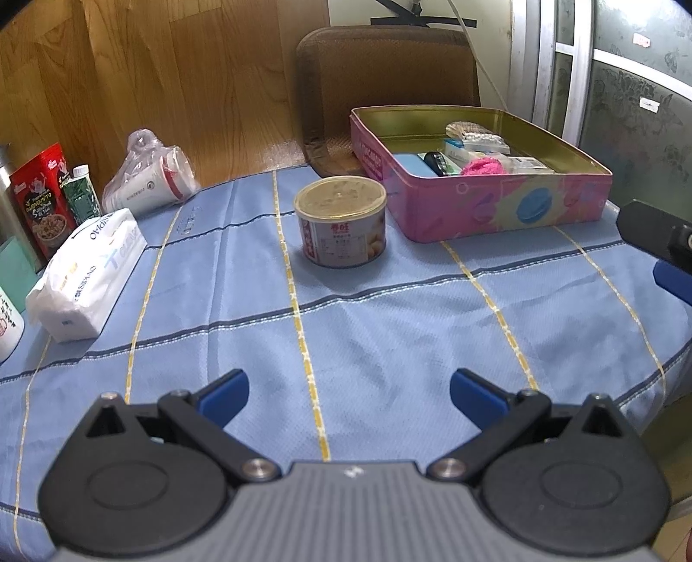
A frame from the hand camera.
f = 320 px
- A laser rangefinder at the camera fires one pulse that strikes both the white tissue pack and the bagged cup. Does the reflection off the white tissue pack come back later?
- no
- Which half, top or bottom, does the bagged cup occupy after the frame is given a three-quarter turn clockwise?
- bottom
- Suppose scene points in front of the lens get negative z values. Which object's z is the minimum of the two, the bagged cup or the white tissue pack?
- the bagged cup
